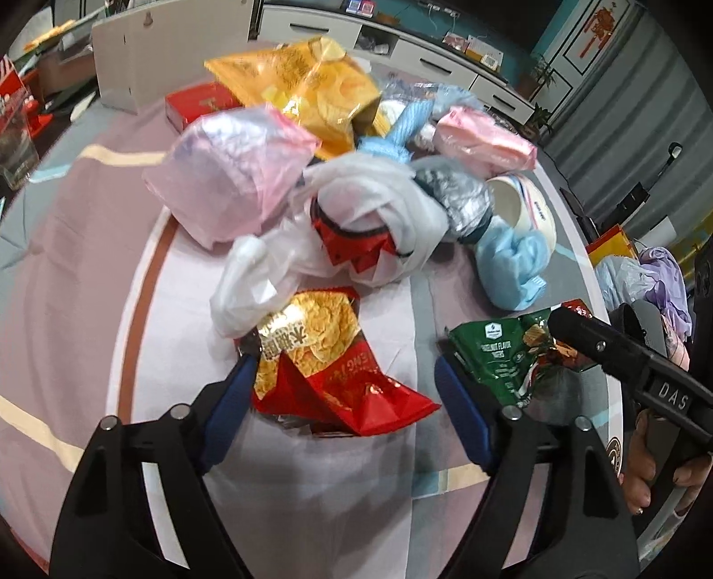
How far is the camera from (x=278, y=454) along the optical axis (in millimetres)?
105

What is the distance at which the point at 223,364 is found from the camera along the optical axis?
11.7cm

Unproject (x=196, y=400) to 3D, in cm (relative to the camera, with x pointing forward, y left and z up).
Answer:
(7.4, 4.9, -3.7)

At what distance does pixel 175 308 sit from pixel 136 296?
2.6 cm

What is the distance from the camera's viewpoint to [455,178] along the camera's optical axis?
14.8cm

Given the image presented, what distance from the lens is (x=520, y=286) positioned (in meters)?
0.140

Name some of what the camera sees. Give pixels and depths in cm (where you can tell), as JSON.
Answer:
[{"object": "white box", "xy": [147, 58]}, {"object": "yellow chip bag", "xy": [303, 85], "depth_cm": 15.0}, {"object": "red carton", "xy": [196, 105], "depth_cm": 16.3}, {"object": "white plastic bag", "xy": [374, 214], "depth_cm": 10.8}, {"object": "striped tablecloth", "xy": [80, 276]}, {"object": "pink plastic bag", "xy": [232, 178], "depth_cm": 10.8}]

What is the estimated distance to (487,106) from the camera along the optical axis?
150.1cm

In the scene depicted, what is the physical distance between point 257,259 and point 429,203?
0.284 ft

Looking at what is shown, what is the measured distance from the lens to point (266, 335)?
0.113m

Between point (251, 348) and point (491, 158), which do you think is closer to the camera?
point (251, 348)

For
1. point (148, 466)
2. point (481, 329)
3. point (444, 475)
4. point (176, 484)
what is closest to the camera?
point (176, 484)

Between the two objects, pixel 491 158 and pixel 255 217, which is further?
pixel 491 158

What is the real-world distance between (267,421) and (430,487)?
94 millimetres

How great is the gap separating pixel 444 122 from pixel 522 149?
0.072 meters

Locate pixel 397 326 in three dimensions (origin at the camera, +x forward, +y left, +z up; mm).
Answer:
(151, -29, -22)

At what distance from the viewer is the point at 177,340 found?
0.114 meters

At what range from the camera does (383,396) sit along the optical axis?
0.096 m
